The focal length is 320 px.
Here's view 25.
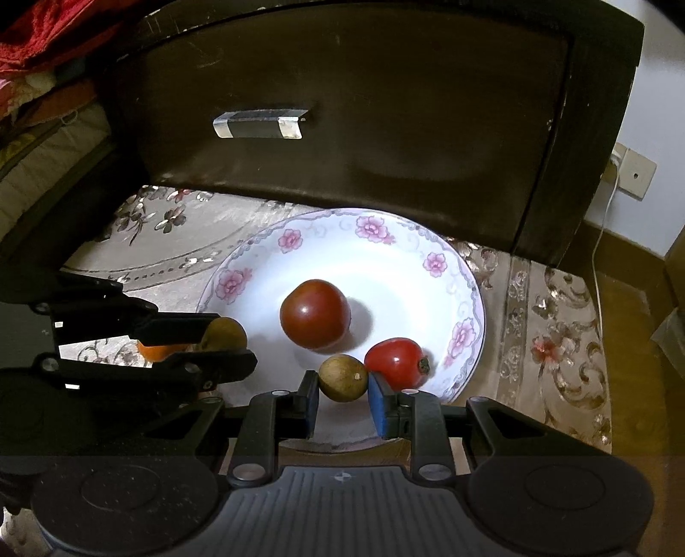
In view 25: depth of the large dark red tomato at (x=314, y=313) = 178 mm
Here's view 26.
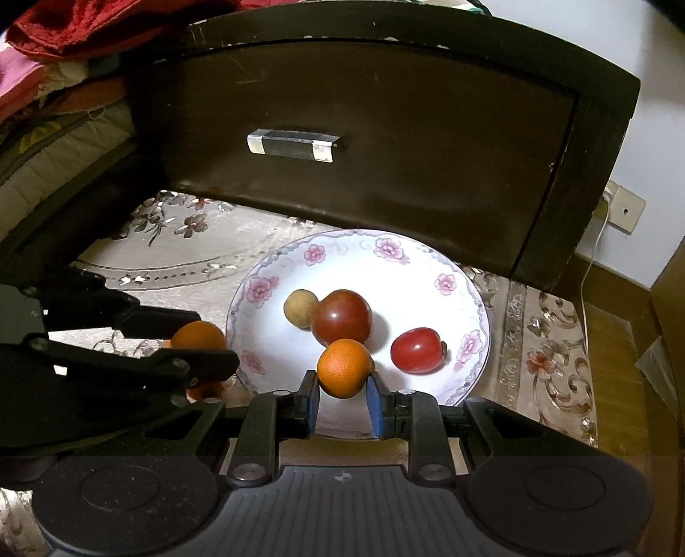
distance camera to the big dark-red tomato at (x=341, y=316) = 202 mm
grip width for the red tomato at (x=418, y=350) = 36 mm
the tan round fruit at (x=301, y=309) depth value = 226 mm
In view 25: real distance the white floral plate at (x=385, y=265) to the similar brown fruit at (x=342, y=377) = 119 mm
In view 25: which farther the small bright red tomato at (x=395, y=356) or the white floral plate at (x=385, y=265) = the white floral plate
